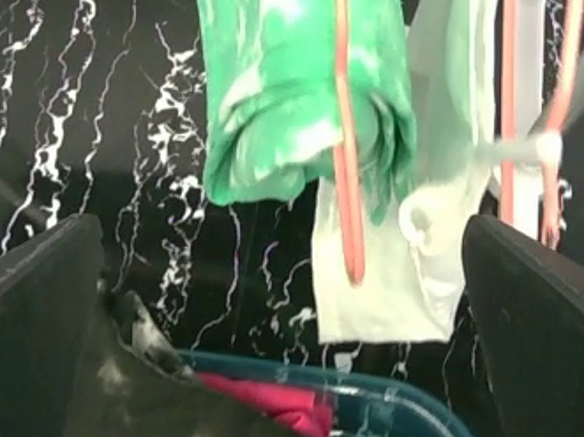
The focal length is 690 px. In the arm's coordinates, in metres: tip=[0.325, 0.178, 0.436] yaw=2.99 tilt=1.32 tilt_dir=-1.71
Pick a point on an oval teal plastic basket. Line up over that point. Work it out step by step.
Oval teal plastic basket: pixel (392, 425)
Going straight down, the gripper lands at: (312, 391)
Error right in the image: about 0.054 m
Error up in the image: about -0.020 m
Image right, in the arm's axes = (cos(yaw), sin(yaw)) = (cos(2.99), sin(2.99)) = (-0.989, 0.151)
Image up, in the arm's axes = (-sin(yaw), cos(yaw)) = (-0.151, -0.989)
Move = error right * image right + error up * image up = 0.054 * (-0.989, 0.151) + (-0.020) * (-0.151, -0.989) = (-0.050, 0.028) m
New position = tip + move = (0.325, 0.178) + (-0.050, 0.028) = (0.275, 0.206) m
Distance to move = sqrt((-0.050)^2 + 0.028^2) = 0.057 m
Lined up to begin with (within 0.02 m)? 0.057 >= 0.02, so no
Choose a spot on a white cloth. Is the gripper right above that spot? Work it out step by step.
White cloth: pixel (463, 147)
Going straight down, the gripper lands at: (312, 391)
Error right in the image: about 0.080 m
Error up in the image: about 0.096 m
Image right, in the arm's axes = (cos(yaw), sin(yaw)) = (cos(2.99), sin(2.99)) = (-0.989, 0.151)
Image up, in the arm's axes = (-sin(yaw), cos(yaw)) = (-0.151, -0.989)
Move = error right * image right + error up * image up = 0.080 * (-0.989, 0.151) + 0.096 * (-0.151, -0.989) = (-0.094, -0.083) m
New position = tip + move = (0.325, 0.178) + (-0.094, -0.083) = (0.231, 0.095) m
Distance to move = sqrt((-0.094)^2 + (-0.083)^2) = 0.125 m
Lined up (within 0.02 m)? 0.125 >= 0.02, so no
